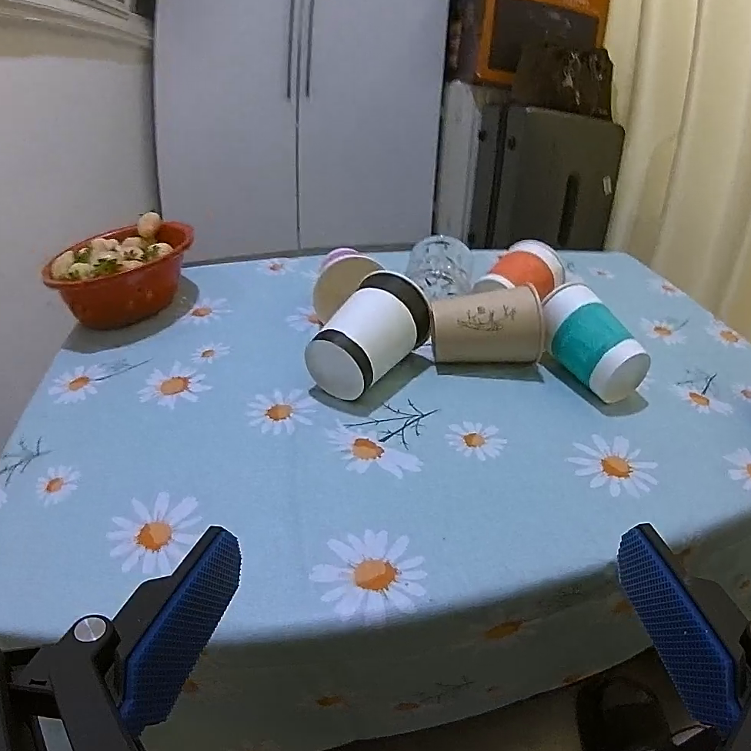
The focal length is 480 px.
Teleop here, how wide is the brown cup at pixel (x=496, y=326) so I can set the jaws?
5.8 centimeters
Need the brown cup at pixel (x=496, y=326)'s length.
8.9 centimeters
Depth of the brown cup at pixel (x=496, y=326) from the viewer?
37.5 centimeters
